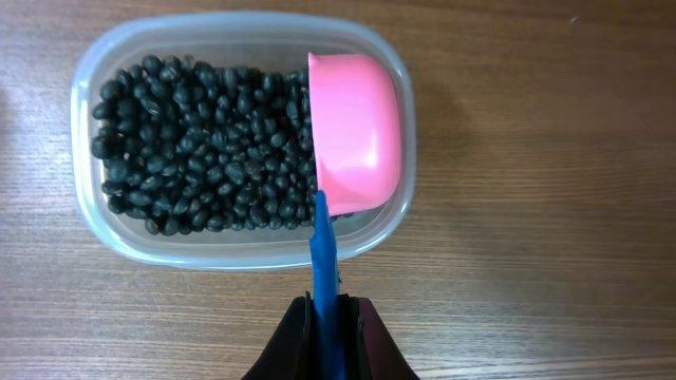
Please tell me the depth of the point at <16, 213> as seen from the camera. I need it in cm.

The camera sees the point at <16, 213> at a depth of 22.2 cm.

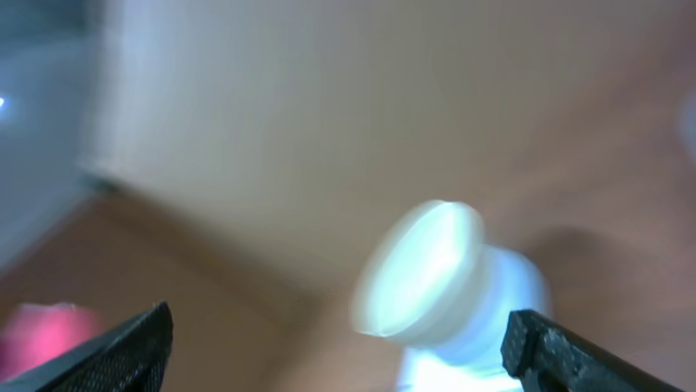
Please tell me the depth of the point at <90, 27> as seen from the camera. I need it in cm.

The camera sees the point at <90, 27> at a depth of 107.9 cm.

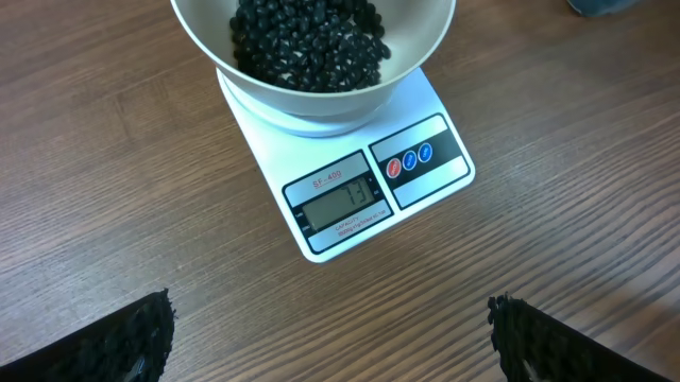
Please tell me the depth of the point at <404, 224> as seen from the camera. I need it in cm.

The camera sees the point at <404, 224> at a depth of 27.4 cm.

